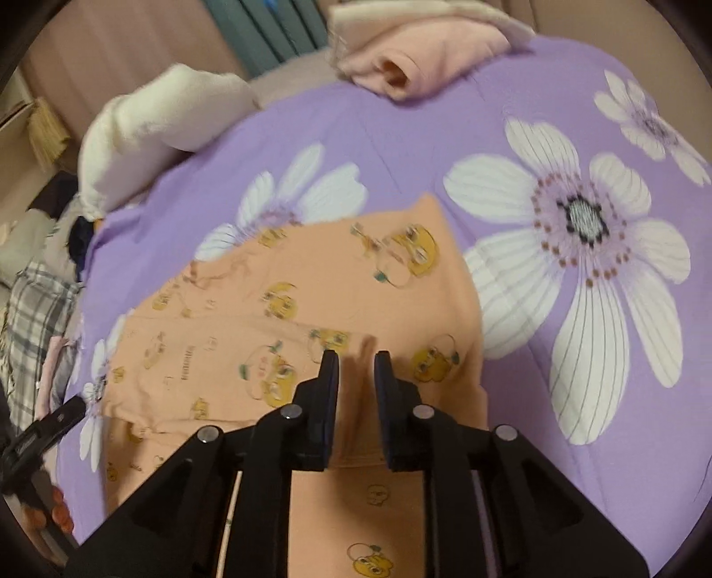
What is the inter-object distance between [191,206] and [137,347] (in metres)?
0.221

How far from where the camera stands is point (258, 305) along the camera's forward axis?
205 millimetres

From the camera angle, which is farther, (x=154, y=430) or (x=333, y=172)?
(x=333, y=172)

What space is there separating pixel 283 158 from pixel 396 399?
0.312 metres

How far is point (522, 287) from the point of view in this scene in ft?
0.452

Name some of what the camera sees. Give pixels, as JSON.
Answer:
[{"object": "plaid cloth", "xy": [31, 320]}]

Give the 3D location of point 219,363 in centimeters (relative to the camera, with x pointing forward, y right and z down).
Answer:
(18.3, -10.4, 5.4)

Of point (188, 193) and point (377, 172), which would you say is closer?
point (377, 172)

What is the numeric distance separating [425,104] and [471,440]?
0.309 meters

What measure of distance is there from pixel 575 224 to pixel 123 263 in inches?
25.22

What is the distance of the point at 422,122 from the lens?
0.238m

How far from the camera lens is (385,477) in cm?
10.8

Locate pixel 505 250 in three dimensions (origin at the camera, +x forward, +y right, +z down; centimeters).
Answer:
(15.4, 9.4, -2.6)

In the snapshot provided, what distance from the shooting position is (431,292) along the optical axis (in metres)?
0.144

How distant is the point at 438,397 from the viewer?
0.118 metres

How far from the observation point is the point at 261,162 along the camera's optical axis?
0.315 m

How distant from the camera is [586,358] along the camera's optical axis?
0.341ft

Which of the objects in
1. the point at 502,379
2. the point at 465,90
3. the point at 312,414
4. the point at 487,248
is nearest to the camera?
the point at 312,414
